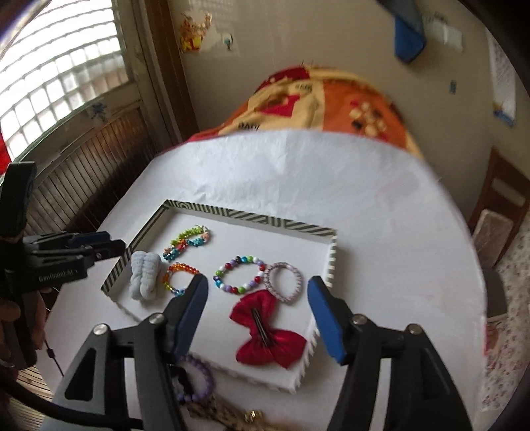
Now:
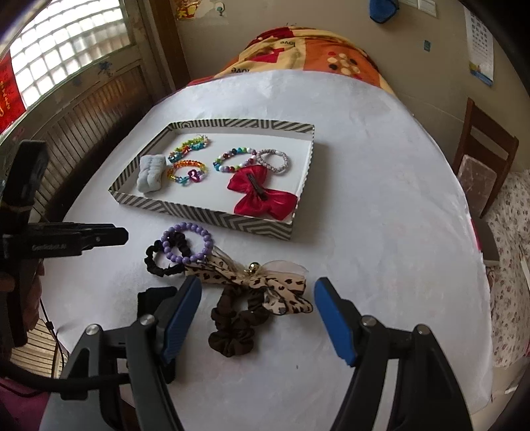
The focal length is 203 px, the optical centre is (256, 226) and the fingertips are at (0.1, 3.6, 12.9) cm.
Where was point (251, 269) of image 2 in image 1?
[252, 417]
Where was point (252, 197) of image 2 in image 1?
[256, 341]
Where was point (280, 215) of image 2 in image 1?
[286, 365]
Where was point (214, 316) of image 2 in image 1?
out of view
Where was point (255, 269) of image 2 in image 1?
[255, 417]
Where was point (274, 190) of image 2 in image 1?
[282, 330]
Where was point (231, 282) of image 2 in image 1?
[232, 428]
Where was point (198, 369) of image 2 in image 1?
out of view
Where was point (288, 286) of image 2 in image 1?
out of view
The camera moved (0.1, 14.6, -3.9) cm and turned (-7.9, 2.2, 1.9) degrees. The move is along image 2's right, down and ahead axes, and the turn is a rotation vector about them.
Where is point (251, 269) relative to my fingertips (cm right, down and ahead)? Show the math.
Same point in image 1: (252, 417)
Lens distortion: too large to triangulate
Depth ≈ 21.8 cm
Right of the camera = (x − centre x) × depth / focal length = (251 − 256) × 21.8 / 203 = -0.5 cm
Down from the camera = (y − centre y) × depth / focal length = (269 − 226) × 21.8 / 203 = 4.6 cm
Offset = (right, down, depth) − fingertips = (-0.5, 4.6, 21.8) − (0.1, 3.6, 12.9) = (-0.6, 1.0, 8.9) cm
Is that point where the fingertips would close? no
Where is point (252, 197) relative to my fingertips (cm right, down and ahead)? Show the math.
Same point in image 1: (256, 341)
Lens distortion: too large to triangulate
Depth ≈ 26.9 cm
Right of the camera = (x − centre x) × depth / focal length = (252 − 256) × 26.9 / 203 = -0.5 cm
Down from the camera = (y − centre y) × depth / focal length = (197 − 226) × 26.9 / 203 = -3.8 cm
Offset = (right, down, depth) − fingertips = (-0.5, -3.8, 26.9) − (0.1, 3.6, 12.9) = (-0.6, -7.4, 14.0) cm
Is that point where the fingertips would close? no
